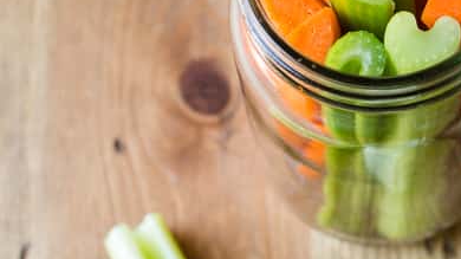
<question>How much distance separates the camera from the green celery piece at pixel (414, 135)? (in millimeters) A rough figure will do. Leave out the unit.</question>
<answer>622</answer>
<question>Next, the distance between the point at (62, 34) and the green celery piece at pixel (414, 135). (in millimeters) A rough figure will do. Leave out the unit.</question>
<answer>175</answer>
<question>Need the farther of the glass jar at pixel (387, 118) and the point at (122, 94) from the camera.</question>
<answer>point at (122, 94)</answer>
<question>So is the point at (357, 83) further from the camera than 300 mm, would you say?</question>
<answer>yes</answer>
<question>Can you estimate how far the glass jar at pixel (387, 118) is from the point at (122, 94)? (in millimeters) A rough figure will do. Leave out the unit.</question>
<answer>152</answer>
<question>Tell me the distance from the camera to the point at (62, 34). (in millimeters) A rough figure will do. Leave out the unit.</question>
<answer>722</answer>
<question>Compute the depth of the point at (95, 218) in camera coordinates. (in millimeters) A rough figure will do. Leave out the unit.</question>
<answer>702</answer>
<question>Give me the direct distance from the point at (95, 218) to the point at (357, 83). (in millimeters) A rough figure will do. Leave out the unit.</question>
<answer>167</answer>
